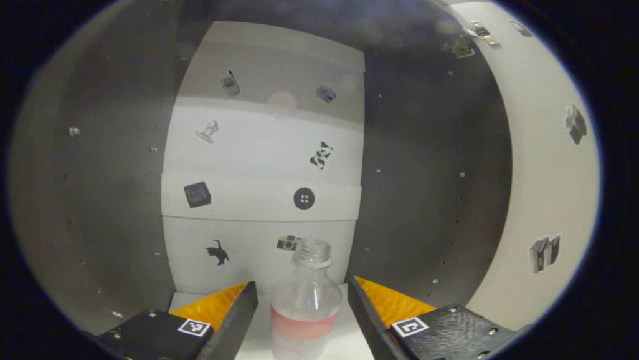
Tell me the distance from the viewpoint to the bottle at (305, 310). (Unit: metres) 0.126
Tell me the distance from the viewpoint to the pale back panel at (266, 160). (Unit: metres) 0.323
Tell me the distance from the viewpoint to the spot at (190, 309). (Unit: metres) 0.078
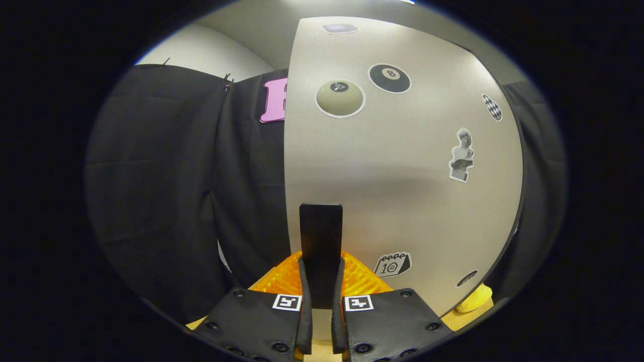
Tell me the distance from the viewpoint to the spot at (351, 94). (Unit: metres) 0.122
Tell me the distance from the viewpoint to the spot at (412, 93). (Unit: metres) 0.110
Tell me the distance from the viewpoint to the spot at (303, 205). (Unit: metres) 0.103
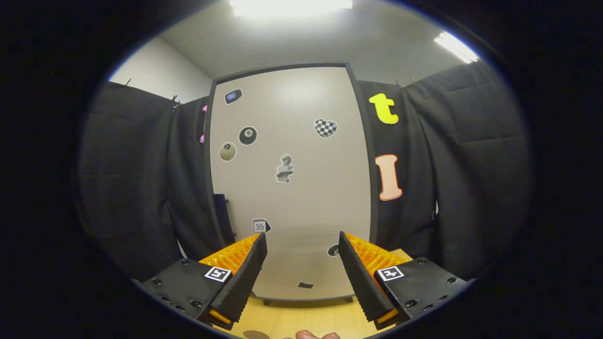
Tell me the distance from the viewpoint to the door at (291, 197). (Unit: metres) 0.311
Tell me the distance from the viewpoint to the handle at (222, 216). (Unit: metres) 0.277
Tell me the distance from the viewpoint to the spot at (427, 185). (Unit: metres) 0.666
